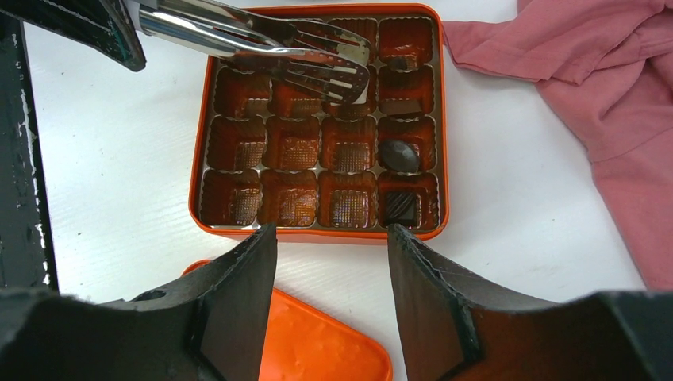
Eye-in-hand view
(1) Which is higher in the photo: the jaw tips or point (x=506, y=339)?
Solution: the jaw tips
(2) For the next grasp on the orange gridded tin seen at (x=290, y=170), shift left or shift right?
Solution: left
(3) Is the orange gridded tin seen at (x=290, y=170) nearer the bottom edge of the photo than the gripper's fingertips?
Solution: no
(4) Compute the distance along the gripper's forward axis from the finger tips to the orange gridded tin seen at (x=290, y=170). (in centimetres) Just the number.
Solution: 9.6
